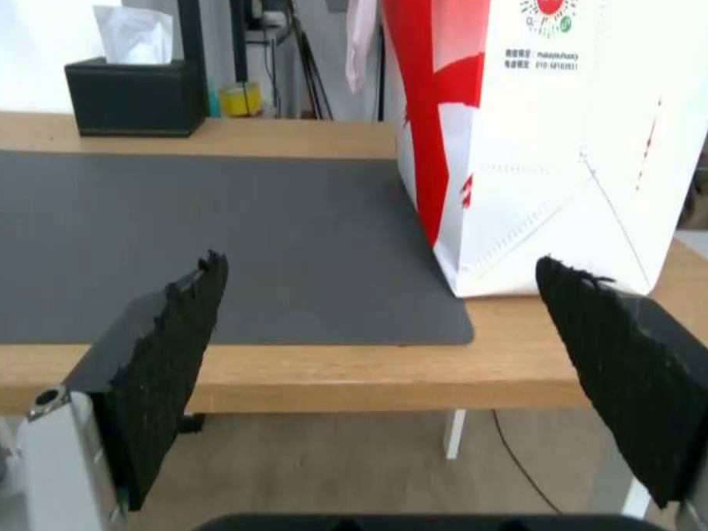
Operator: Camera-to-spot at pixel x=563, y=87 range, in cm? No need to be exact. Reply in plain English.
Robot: Relative to the camera, the spot at pixel x=563, y=87 sits at a depth of 28 centimetres.
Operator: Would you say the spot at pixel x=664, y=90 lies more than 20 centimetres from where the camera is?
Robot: Yes
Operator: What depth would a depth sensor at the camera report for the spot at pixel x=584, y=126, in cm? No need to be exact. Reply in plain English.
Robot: Seen from the camera, the spot at pixel x=584, y=126 lies at a depth of 29 centimetres.
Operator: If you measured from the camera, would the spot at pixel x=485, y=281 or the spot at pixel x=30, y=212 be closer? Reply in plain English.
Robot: Comparing the spot at pixel x=485, y=281 with the spot at pixel x=30, y=212, the nearer to the camera is the spot at pixel x=485, y=281.
